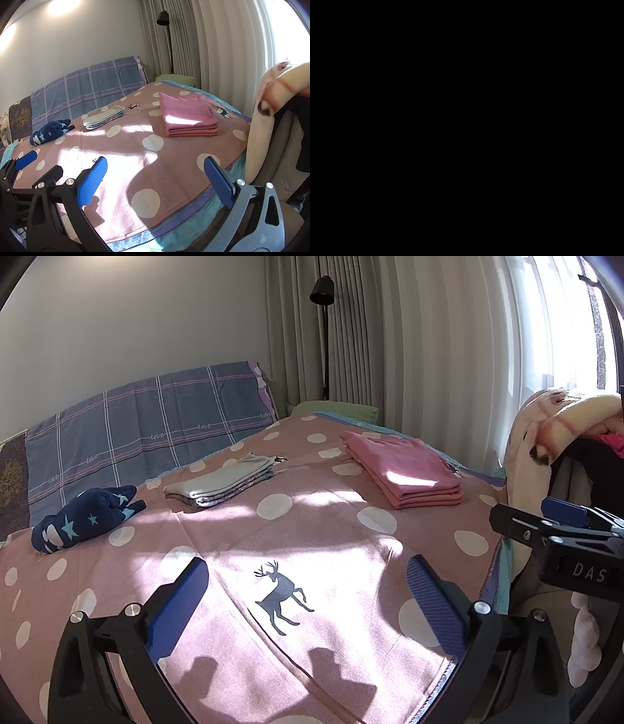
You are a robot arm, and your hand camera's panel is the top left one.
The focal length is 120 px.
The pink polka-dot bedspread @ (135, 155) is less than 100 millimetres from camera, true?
no

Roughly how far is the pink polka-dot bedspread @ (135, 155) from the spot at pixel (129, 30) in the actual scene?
approx. 1721 millimetres

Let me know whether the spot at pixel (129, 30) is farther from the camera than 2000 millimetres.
no

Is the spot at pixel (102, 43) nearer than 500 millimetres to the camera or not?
no

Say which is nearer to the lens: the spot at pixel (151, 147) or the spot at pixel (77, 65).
the spot at pixel (151, 147)

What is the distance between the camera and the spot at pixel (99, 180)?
approx. 90 millimetres

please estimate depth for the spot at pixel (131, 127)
approx. 446 millimetres

